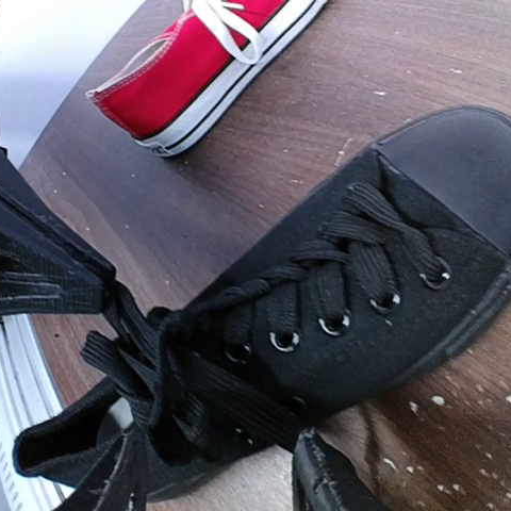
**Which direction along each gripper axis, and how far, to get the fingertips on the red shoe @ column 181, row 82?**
left 0.022 m, up 0.102 m and forward 0.184 m

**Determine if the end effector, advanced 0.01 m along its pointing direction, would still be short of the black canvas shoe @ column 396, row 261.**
yes

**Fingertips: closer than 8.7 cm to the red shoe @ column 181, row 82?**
no

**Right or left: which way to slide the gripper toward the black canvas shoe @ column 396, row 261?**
right

